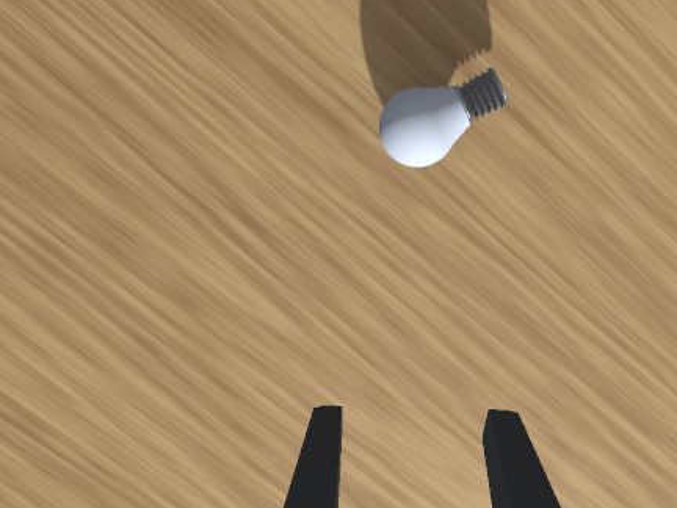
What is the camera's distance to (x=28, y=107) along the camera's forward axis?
22.8 centimetres

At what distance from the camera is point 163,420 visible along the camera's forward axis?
262 mm

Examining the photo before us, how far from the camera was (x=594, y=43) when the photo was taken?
0.20 m

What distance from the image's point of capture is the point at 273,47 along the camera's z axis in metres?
0.21

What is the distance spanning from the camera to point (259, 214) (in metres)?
0.23

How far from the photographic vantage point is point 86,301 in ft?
0.82

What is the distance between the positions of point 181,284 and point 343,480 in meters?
0.11

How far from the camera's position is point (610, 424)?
0.24 metres

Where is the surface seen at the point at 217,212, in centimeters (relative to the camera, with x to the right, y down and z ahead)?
(-4.7, -1.6, 23.1)

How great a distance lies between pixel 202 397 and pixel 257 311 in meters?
0.05

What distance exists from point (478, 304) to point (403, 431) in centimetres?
6.6

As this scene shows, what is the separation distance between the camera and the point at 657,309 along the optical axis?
0.22 meters

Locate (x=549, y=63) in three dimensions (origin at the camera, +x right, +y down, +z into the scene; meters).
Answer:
(0.073, -0.066, 0.201)
